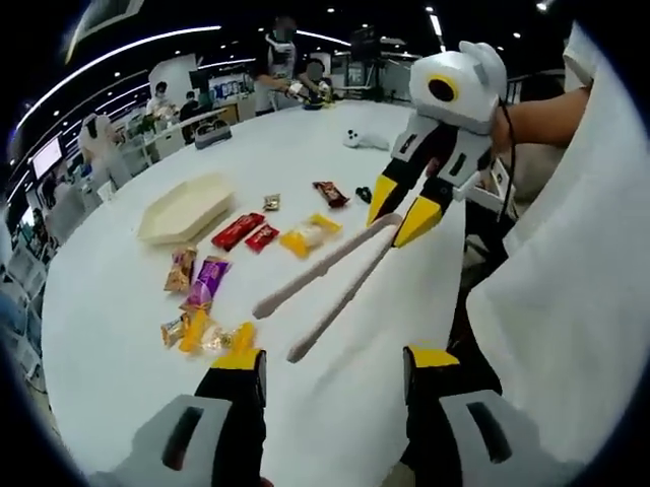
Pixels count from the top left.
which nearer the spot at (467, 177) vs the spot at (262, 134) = spot at (467, 177)
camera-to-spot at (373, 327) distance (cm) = 19.8
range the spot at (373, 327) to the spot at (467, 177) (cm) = 16.1
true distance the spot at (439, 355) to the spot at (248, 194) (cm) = 40.0
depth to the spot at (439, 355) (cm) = 8.6
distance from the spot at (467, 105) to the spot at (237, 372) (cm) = 23.0
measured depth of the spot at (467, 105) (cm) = 11.3
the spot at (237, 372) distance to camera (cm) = 8.1
